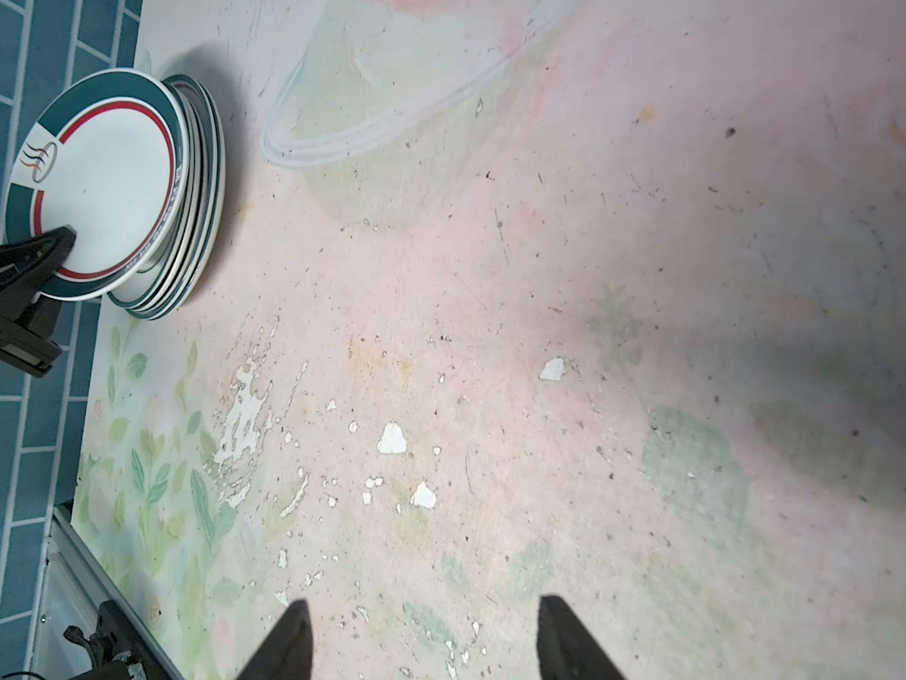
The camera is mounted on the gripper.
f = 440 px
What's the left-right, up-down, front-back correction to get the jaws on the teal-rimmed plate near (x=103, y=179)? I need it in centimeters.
Left 27.0cm, up 5.5cm, forward 33.6cm

